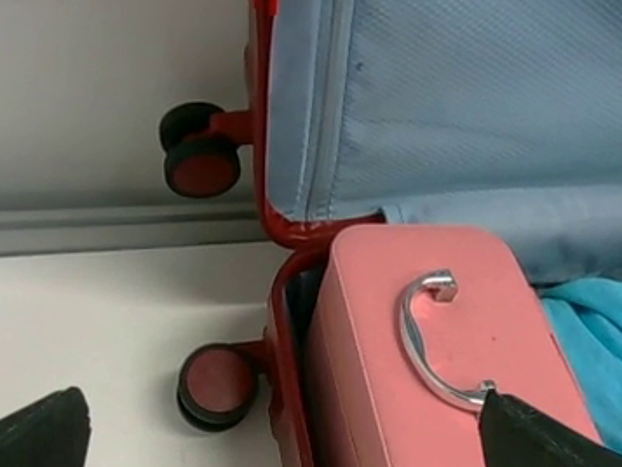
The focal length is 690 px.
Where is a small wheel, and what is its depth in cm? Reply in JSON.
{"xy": [204, 164], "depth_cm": 49.0}
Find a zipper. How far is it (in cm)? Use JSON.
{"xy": [335, 60], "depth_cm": 38.0}
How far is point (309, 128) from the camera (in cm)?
41.5
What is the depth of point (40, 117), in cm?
51.2
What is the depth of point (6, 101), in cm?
49.4
